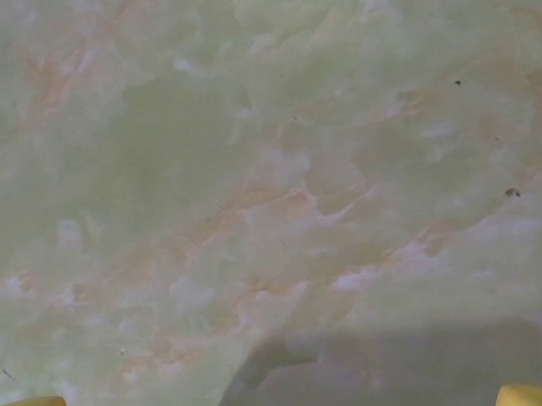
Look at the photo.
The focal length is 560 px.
Q1. Depth to point (237, 184), please. [inches]
A1. 9 inches

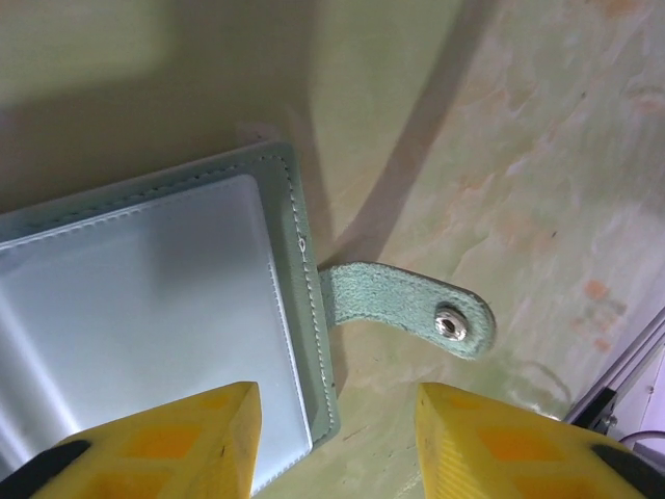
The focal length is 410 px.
Q2. Depth to point (409, 358), please. [inches]
A2. 7 inches

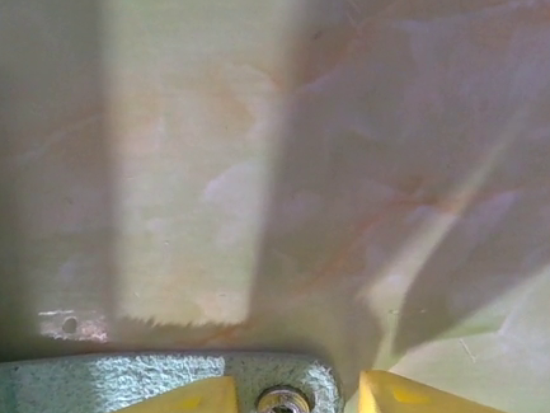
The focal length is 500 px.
Q3. Depth to point (140, 28), please. [inches]
A3. 3 inches

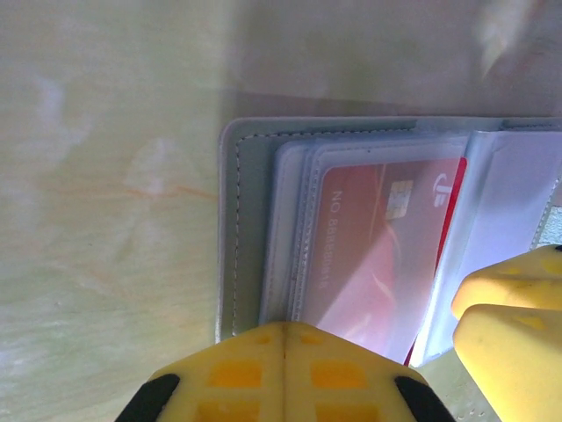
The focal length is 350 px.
Q4. Depth to point (423, 252), please. [inches]
A4. 4 inches

